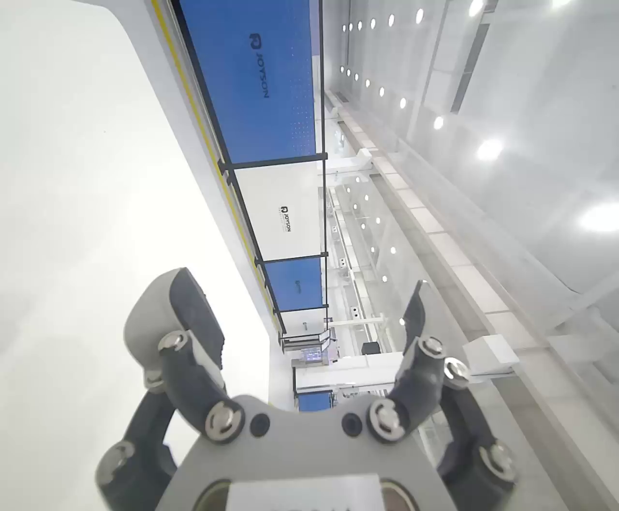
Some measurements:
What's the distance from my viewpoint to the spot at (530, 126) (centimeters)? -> 290.1 centimeters.
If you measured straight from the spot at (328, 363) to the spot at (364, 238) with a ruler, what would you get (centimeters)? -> 435.8 centimeters.
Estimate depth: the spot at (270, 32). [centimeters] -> 155.0 centimeters.
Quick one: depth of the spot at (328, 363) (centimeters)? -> 484.4 centimeters.
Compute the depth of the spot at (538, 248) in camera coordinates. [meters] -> 2.968 meters.
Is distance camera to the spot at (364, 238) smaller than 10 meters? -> Yes.
